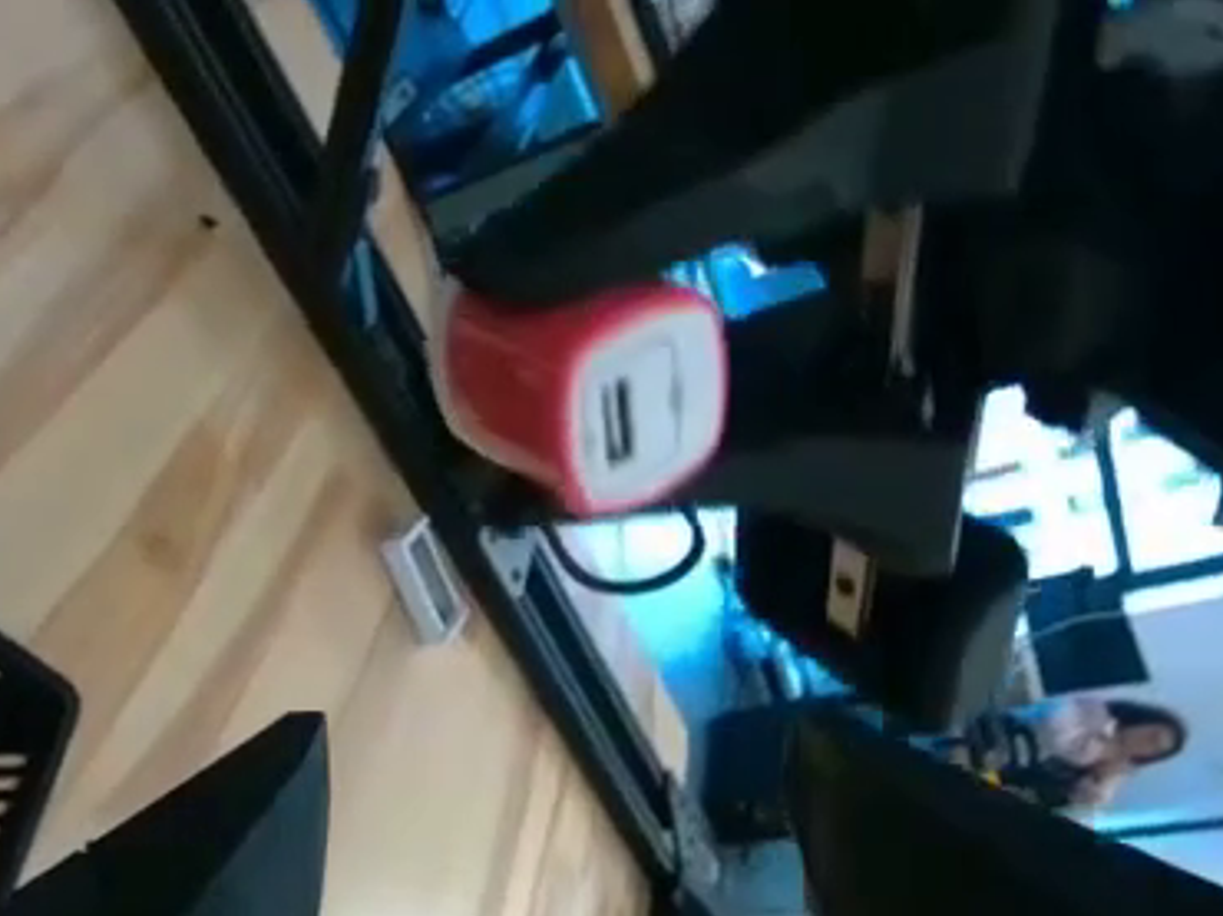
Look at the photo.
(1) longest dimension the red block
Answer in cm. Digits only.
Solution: 4.1
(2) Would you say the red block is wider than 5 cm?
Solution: No
